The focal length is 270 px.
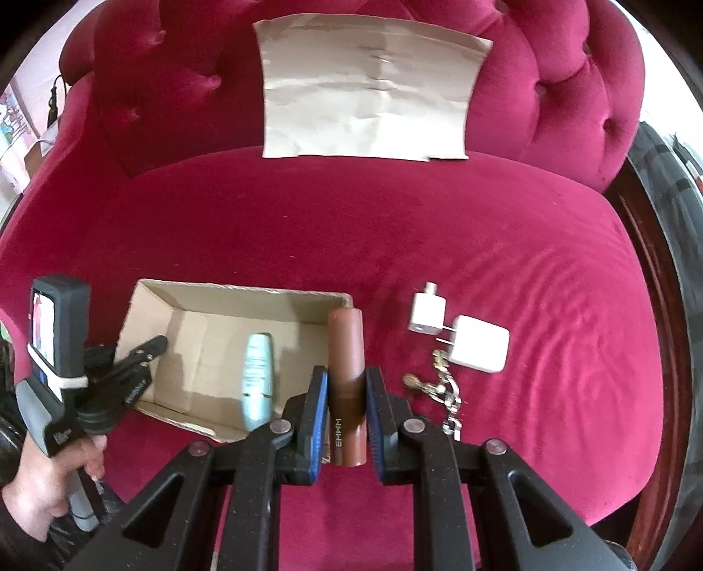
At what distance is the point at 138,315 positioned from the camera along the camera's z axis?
20.5cm

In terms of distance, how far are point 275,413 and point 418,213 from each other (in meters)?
0.264

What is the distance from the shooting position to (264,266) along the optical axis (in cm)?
28.1

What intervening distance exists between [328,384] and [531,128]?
496 mm

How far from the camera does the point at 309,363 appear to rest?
238 millimetres

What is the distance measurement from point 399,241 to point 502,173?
0.753ft

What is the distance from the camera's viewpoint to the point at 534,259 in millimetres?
274

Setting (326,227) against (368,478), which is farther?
(326,227)

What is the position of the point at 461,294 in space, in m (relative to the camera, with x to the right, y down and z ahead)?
(0.117, -0.010, 0.262)

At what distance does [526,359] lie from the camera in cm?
23.5

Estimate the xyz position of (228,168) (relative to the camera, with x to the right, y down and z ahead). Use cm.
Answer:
(-18.5, -20.9, 35.2)

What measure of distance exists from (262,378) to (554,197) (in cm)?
47.9

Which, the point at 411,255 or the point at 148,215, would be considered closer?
the point at 411,255

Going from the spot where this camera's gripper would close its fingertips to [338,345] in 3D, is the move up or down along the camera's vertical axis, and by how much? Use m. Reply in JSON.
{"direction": "up", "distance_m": 0.019}

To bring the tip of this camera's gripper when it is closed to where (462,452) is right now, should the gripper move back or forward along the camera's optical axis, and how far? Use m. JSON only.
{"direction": "back", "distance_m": 0.061}

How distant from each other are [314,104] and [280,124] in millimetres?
59

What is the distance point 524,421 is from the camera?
0.212 meters

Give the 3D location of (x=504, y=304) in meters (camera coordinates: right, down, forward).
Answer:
(0.168, 0.001, 0.256)

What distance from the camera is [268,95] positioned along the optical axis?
29.8 centimetres

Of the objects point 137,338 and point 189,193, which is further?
point 189,193

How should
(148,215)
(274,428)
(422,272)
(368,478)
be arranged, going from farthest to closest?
(148,215)
(422,272)
(368,478)
(274,428)

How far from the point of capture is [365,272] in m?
0.274

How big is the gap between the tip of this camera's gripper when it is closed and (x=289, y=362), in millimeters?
124

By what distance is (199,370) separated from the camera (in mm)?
236

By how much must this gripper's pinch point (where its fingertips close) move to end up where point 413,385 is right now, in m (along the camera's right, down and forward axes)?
(0.057, 0.037, 0.099)

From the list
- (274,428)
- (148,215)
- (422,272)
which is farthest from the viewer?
(148,215)

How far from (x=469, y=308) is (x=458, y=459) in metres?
0.215
